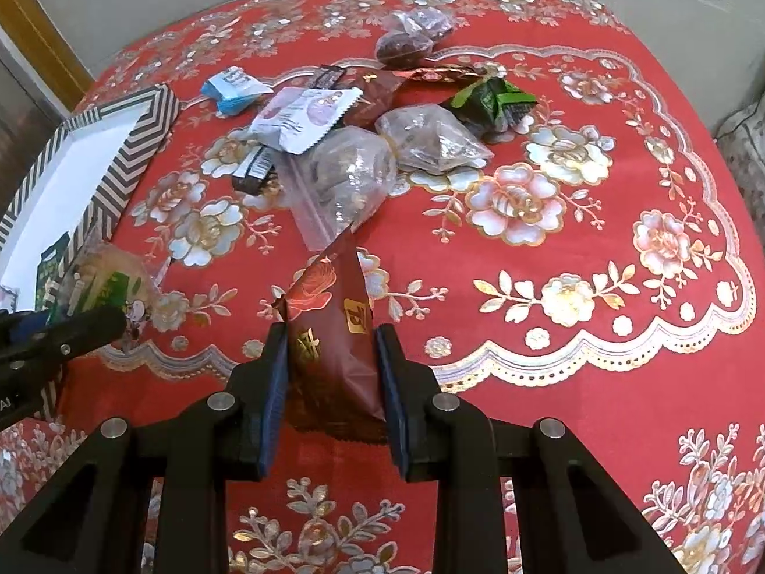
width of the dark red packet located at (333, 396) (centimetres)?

2.6 cm

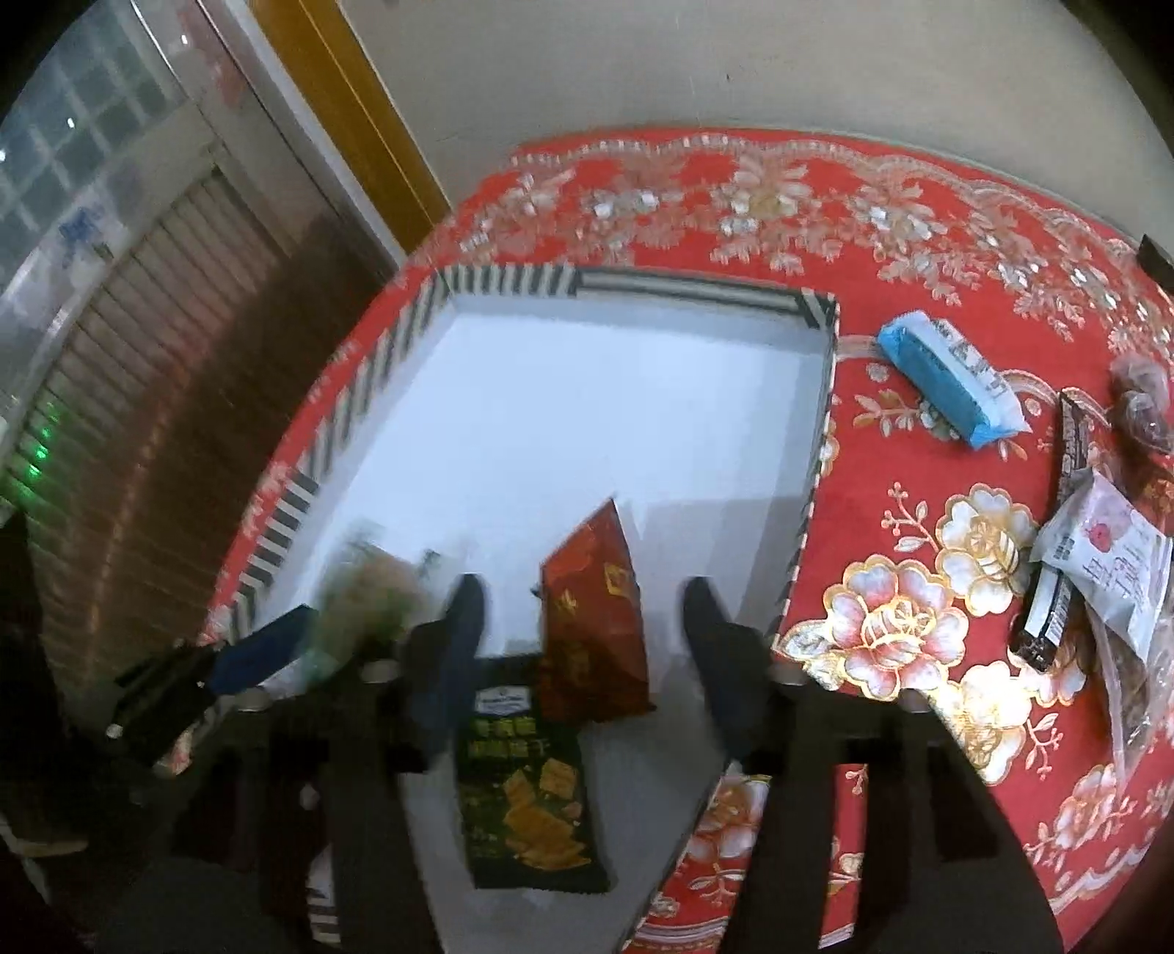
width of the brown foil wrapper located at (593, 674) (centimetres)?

2.8 cm

